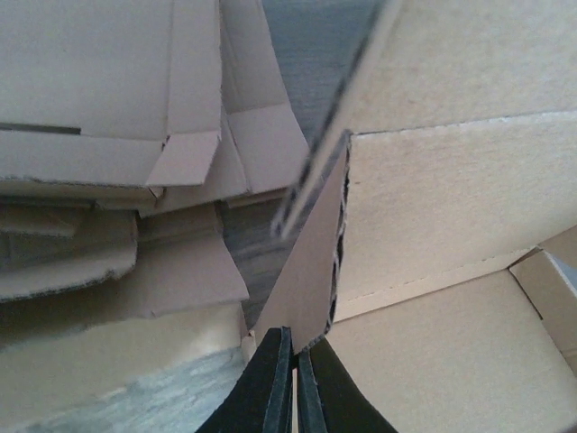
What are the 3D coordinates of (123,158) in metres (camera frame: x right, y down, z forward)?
(-0.082, -0.030, 0.170)

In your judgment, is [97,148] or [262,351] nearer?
[262,351]

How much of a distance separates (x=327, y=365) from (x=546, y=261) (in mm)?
236

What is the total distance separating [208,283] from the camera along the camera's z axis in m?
0.149

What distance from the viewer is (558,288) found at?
0.234 m

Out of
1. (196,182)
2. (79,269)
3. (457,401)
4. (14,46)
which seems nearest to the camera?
(79,269)

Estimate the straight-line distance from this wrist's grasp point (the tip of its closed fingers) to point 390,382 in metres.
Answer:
0.151

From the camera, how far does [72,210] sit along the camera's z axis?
6.14 inches

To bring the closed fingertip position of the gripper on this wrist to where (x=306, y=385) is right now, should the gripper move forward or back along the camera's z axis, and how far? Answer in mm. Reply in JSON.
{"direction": "back", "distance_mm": 28}

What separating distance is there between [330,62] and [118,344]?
0.213m

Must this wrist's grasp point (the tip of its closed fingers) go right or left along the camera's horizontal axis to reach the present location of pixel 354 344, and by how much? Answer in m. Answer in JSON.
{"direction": "right", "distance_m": 0.038}

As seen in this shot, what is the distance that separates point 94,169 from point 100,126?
0.024 m

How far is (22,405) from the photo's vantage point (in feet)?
0.429

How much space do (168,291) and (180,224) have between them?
52 millimetres

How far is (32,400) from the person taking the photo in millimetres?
132

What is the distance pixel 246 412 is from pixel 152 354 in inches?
4.34

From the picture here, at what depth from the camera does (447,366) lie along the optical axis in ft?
0.748

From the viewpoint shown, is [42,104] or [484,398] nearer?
[42,104]

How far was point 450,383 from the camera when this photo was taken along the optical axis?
22.3cm

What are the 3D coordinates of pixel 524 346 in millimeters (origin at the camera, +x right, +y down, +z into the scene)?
(161, 88, 242)

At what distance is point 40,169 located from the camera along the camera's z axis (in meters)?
0.160

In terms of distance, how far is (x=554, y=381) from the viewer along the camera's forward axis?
234mm

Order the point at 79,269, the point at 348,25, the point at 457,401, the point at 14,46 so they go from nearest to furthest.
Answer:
1. the point at 79,269
2. the point at 14,46
3. the point at 457,401
4. the point at 348,25

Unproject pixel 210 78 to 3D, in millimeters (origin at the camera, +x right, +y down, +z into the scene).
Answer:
(-42, -73, 183)

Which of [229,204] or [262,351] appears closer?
[262,351]

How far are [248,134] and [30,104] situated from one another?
107mm

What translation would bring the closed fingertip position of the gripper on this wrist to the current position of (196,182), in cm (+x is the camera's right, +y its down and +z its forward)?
(-4.1, -5.1, 5.7)
